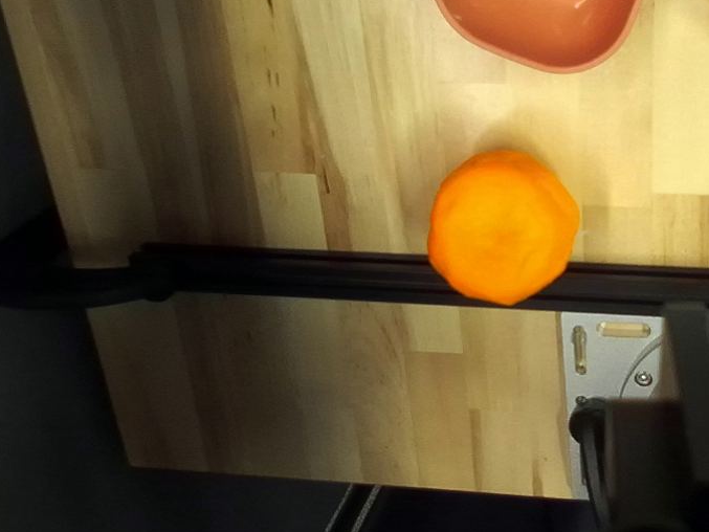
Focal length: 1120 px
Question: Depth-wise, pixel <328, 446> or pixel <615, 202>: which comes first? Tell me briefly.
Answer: Looks like pixel <615, 202>.

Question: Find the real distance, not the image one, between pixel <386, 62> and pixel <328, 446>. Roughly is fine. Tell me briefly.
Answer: Close to 0.24 m.

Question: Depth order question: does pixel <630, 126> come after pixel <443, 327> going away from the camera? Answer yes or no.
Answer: No.

